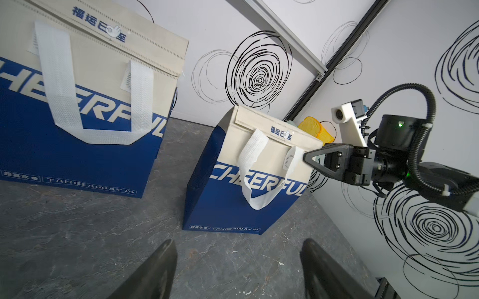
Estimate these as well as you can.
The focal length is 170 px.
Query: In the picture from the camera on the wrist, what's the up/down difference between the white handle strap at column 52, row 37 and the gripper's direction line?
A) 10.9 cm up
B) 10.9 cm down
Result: A)
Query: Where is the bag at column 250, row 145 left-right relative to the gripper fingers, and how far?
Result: 1.9 cm to the right
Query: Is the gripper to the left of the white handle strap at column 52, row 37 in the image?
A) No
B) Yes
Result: A)
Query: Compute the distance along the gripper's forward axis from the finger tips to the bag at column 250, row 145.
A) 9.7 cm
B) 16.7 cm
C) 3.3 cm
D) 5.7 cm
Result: B)
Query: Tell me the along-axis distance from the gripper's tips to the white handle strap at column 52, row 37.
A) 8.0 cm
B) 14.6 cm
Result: B)
